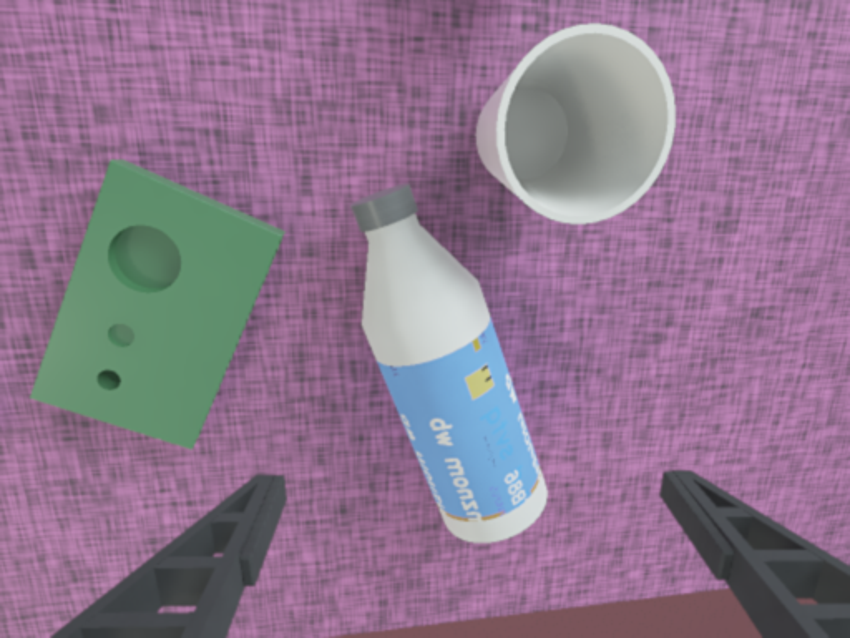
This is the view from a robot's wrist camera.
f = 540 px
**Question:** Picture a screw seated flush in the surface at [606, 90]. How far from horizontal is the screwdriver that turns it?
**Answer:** 9°.

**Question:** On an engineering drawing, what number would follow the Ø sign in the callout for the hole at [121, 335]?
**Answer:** 1.3 cm.

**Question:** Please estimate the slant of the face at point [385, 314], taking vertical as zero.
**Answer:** 43°.

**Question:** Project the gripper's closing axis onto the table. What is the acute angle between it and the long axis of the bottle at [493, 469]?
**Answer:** 71°.

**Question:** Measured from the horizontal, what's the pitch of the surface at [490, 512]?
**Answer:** 10°.

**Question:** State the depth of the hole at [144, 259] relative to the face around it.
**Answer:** 0.9 cm.

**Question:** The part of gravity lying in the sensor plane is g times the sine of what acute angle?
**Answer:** 19°.

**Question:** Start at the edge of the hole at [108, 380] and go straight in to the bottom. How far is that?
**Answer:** 1.1 cm.

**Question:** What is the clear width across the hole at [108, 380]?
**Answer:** 1.1 cm.

